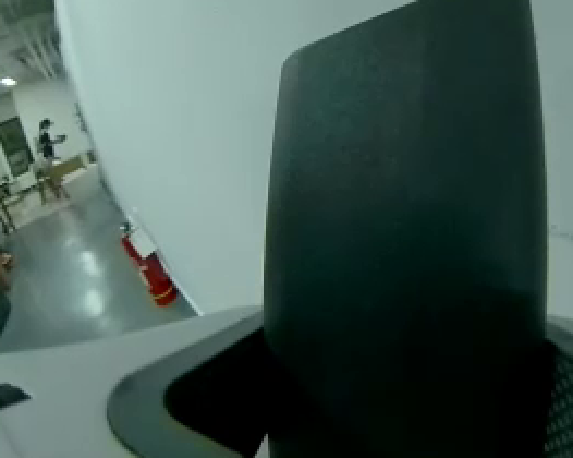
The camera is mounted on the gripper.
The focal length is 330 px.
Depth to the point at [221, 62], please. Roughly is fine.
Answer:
10 in
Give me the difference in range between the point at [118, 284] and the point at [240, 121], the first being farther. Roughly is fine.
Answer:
64 in
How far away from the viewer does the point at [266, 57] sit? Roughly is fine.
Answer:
8 in
